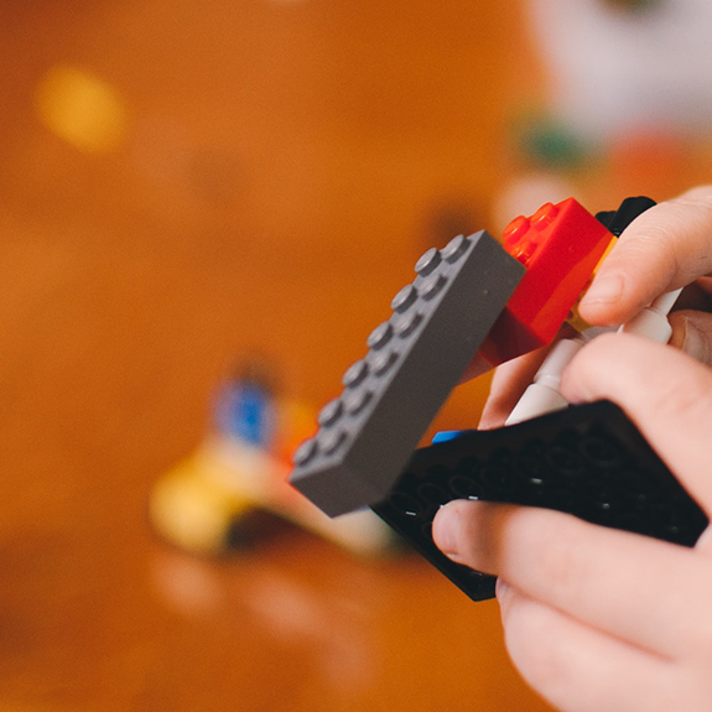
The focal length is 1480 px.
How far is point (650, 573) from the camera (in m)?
0.19
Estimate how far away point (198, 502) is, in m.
0.42
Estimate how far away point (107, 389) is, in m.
0.47
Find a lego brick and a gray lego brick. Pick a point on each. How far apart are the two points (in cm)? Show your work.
Lego brick: pixel (545, 477), depth ~ 20.6 cm
Gray lego brick: pixel (406, 373), depth ~ 19.9 cm
Difference in the image plane ~ 2.3 cm
Depth difference = 20.6 - 19.9 = 0.7 cm
Total distance = sqrt(difference in the image plane**2 + depth difference**2) = sqrt(2.3**2 + 0.7**2) = 2.4 cm
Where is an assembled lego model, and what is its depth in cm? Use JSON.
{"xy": [509, 457], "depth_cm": 20.4}
